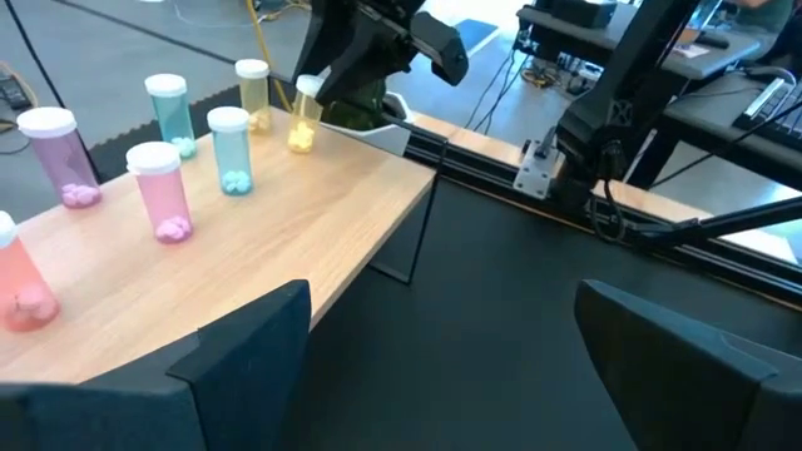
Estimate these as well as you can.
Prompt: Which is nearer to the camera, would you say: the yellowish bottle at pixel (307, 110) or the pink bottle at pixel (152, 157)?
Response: The pink bottle, it seems.

